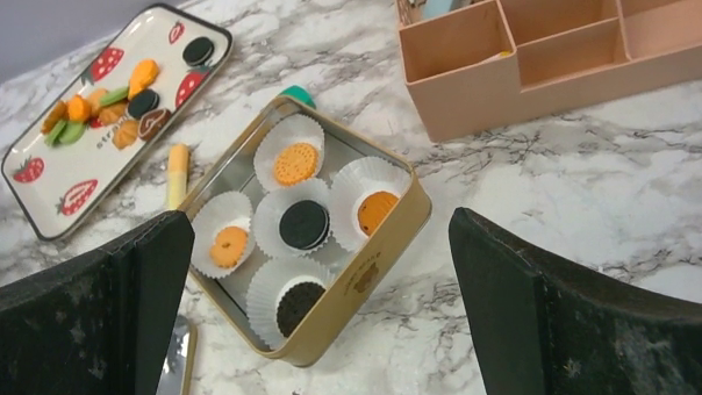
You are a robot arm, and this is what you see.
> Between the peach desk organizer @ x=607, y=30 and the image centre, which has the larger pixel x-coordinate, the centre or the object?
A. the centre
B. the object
B. the object
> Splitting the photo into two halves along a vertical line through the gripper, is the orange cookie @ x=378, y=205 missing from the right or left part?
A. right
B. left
B. left
